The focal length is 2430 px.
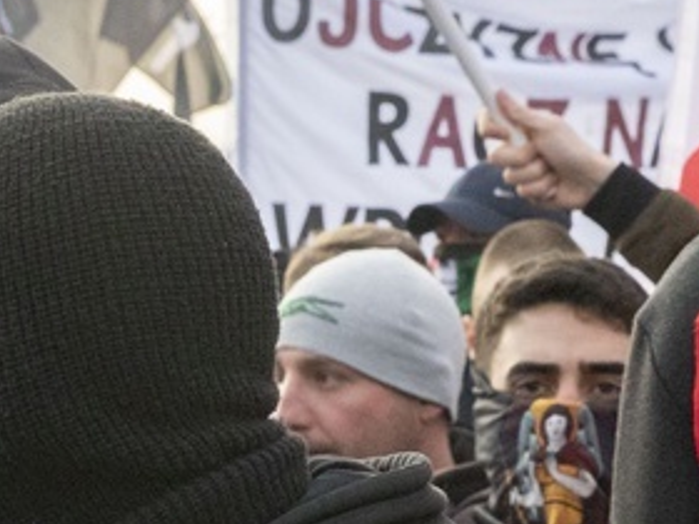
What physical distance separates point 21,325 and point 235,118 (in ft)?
19.6

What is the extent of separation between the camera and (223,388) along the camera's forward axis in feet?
6.67

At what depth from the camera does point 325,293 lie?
438 centimetres

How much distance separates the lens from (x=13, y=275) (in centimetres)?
202

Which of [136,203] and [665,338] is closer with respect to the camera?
[136,203]

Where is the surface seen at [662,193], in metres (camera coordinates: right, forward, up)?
(0.52, 4.06, 0.12)

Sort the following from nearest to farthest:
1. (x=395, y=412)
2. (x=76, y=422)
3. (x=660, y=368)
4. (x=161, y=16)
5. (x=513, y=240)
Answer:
(x=76, y=422)
(x=660, y=368)
(x=395, y=412)
(x=513, y=240)
(x=161, y=16)

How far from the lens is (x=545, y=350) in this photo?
14.3 ft

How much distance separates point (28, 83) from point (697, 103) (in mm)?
2940

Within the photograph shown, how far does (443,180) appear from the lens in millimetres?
7961

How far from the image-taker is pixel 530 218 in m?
6.15

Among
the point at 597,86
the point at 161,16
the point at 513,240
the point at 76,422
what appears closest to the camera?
the point at 76,422

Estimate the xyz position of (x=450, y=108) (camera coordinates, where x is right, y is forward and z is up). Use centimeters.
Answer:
(33, 805, 51)

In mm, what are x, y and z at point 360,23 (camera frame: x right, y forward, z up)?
(39, 8237, 802)

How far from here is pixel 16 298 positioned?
6.59ft

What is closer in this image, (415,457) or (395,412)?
(415,457)

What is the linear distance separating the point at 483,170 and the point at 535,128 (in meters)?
1.93

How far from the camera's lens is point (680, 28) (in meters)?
6.03

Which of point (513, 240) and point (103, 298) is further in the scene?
point (513, 240)

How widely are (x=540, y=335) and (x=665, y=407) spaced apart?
1.82 meters

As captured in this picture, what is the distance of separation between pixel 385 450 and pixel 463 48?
0.94 m

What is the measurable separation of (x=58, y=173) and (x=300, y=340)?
2.23 m

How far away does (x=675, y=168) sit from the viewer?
17.9 feet
